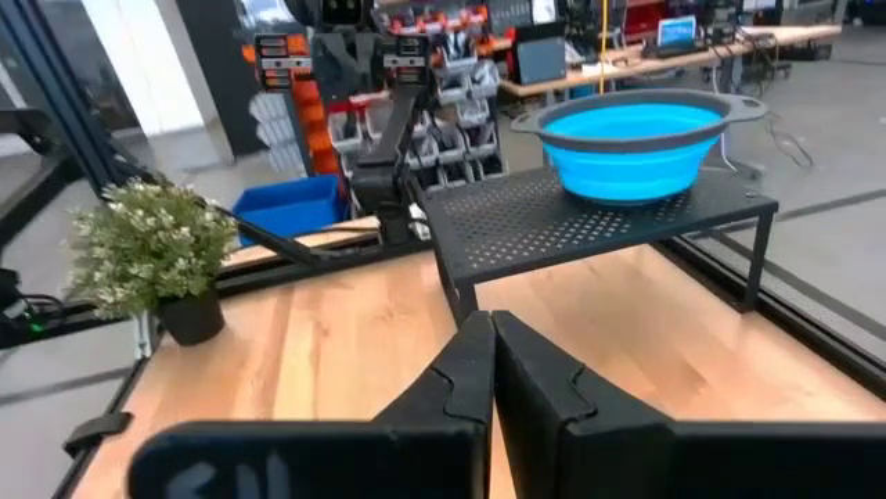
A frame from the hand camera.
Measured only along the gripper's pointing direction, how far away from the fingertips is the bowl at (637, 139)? Approx. 0.304 m.
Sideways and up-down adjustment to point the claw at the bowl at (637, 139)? Just 0.157 m to the right and 0.010 m up.
